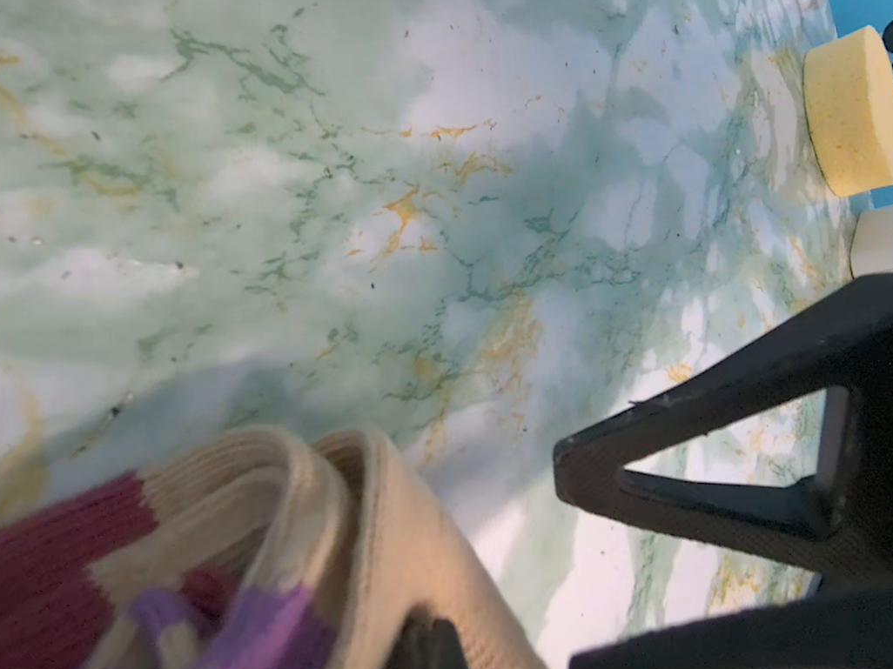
Do you know how far the fingertips are from the yellow sponge at (856, 123)?
[a] 43.3 centimeters [b] 73.4 centimeters
a

